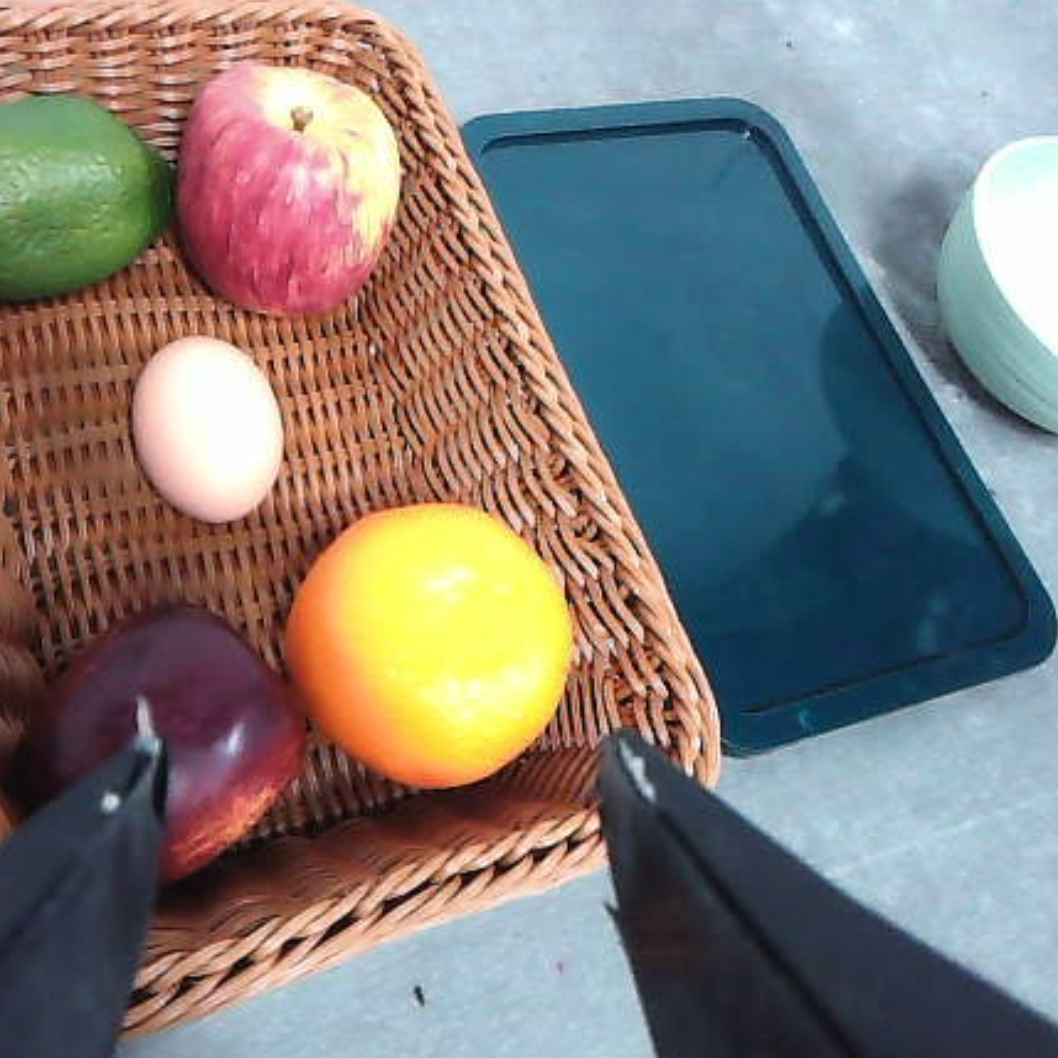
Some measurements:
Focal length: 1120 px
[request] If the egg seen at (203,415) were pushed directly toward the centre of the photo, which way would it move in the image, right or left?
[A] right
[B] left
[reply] [A]
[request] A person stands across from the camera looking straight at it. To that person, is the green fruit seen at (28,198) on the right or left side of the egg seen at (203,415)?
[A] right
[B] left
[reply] [A]
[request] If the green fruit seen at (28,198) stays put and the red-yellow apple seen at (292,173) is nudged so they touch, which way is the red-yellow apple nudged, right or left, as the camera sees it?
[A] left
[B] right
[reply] [A]
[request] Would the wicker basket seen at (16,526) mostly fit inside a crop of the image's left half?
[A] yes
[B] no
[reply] [A]
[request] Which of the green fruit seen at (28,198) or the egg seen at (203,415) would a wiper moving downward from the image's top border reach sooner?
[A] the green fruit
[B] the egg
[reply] [A]
